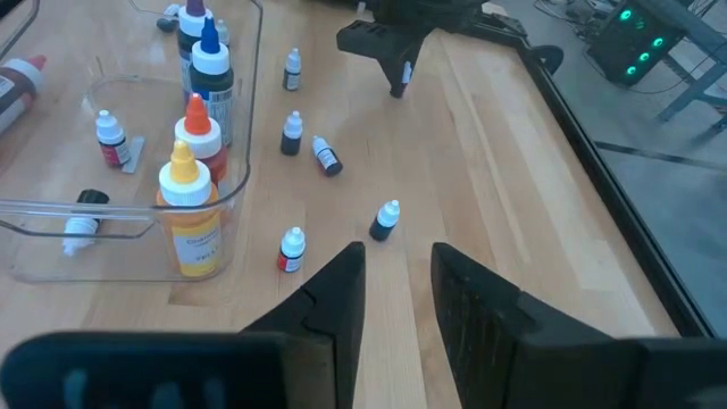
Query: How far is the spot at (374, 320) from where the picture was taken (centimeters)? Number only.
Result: 29.4
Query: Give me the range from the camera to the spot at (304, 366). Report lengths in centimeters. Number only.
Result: 4.1
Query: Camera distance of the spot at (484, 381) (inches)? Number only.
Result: 2.8
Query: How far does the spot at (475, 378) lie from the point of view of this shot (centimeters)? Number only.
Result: 7.5
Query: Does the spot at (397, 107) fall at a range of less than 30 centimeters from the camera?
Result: Nope
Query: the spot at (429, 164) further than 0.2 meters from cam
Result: Yep
